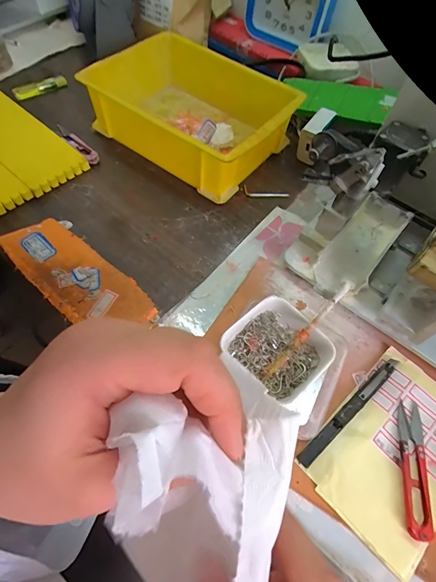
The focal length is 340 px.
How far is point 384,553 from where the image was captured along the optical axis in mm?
253

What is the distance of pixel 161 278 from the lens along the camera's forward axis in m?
0.370

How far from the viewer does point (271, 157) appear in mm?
484

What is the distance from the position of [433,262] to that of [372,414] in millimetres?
148

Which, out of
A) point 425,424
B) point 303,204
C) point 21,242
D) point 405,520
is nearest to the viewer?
point 405,520

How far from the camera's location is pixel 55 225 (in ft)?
1.270

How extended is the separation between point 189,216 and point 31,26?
536 millimetres

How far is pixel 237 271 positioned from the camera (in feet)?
1.251

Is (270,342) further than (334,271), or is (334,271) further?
(334,271)

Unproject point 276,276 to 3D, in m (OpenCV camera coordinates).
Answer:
(0.065, -0.016, 0.375)

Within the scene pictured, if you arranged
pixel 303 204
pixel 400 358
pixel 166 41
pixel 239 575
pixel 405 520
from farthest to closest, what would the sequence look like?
pixel 166 41, pixel 303 204, pixel 400 358, pixel 405 520, pixel 239 575

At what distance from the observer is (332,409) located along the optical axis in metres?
0.303

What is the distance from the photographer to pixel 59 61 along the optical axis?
617 mm

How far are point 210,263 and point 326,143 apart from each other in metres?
0.168

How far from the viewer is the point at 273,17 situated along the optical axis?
0.584m

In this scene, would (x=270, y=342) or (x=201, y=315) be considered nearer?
(x=270, y=342)

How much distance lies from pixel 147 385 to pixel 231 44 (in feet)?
2.215

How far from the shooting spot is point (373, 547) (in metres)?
0.255

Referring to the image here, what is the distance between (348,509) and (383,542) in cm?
3.1

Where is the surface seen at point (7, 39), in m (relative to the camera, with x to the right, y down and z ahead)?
(-0.370, -0.441, 0.594)

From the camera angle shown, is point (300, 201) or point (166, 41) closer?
point (300, 201)

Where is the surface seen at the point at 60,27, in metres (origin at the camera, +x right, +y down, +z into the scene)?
(-0.304, -0.507, 0.652)

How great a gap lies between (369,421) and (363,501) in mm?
63
